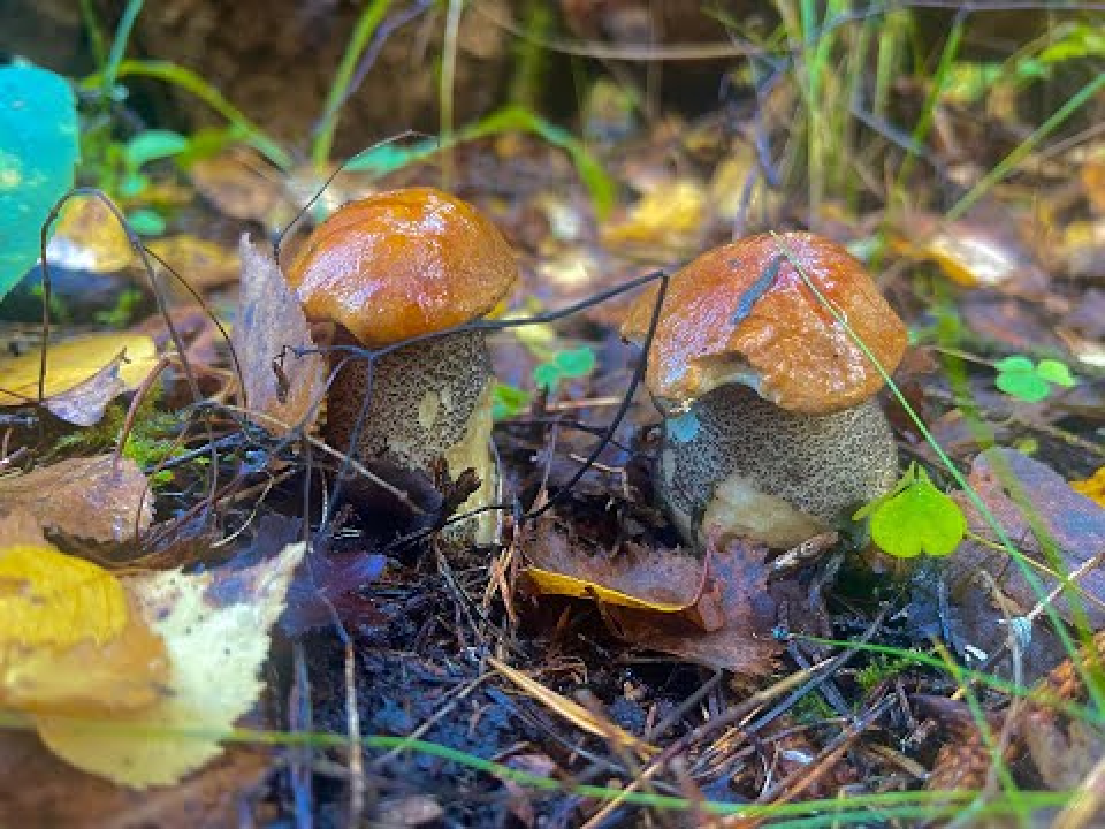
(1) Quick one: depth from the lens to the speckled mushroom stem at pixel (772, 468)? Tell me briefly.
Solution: It's roughly 34.2 centimetres from the lens.
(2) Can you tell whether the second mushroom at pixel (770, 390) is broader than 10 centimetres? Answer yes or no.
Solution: no
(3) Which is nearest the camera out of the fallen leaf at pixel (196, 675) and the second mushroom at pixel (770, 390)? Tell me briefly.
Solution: The fallen leaf is the nearer one.
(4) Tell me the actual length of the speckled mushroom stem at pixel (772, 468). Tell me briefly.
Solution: 5.7 centimetres.
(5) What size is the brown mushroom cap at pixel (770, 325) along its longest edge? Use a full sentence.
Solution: I'd put the brown mushroom cap at pixel (770, 325) at 6.3 centimetres.
